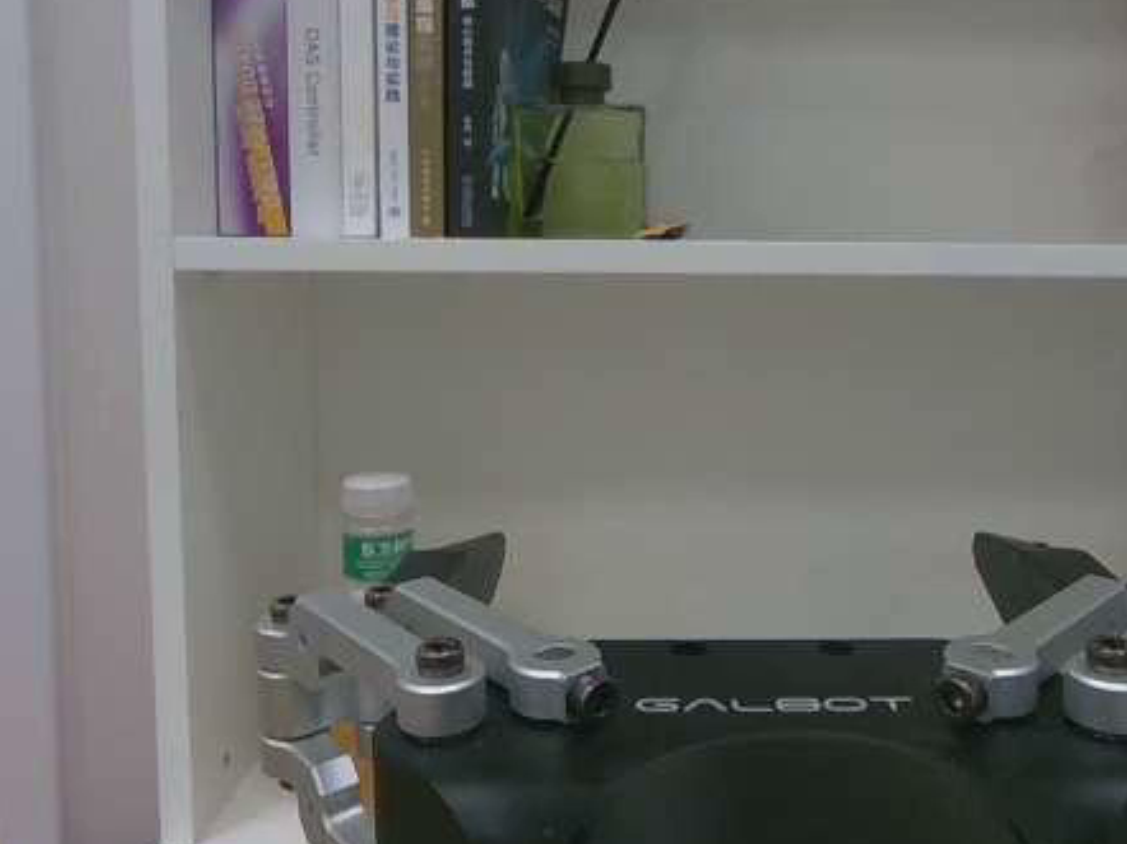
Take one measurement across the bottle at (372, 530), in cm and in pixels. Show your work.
Physical size ~ 3.7 cm
Endpoints: (345, 530), (411, 530)
Size in the image = 411 - 345 = 66 px
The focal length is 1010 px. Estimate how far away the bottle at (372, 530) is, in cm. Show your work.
Distance from the camera = focal length * physical size / size in the image = 1010 * 3.7 / 66 = 56.6 cm
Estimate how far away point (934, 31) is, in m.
0.791
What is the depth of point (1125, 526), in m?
0.832
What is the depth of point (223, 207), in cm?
59.4
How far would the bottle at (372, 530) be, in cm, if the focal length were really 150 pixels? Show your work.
Distance from the camera = focal length * physical size / size in the image = 150 * 3.7 / 66 = 8.4 cm
